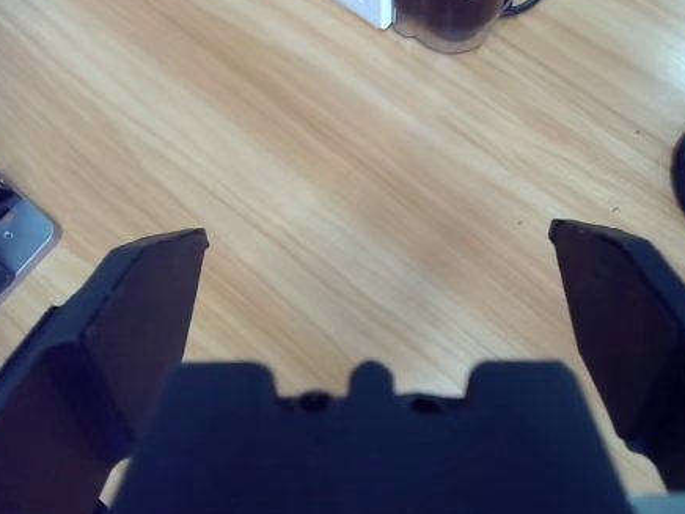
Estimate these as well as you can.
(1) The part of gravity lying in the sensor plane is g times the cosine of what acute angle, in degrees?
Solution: 78°
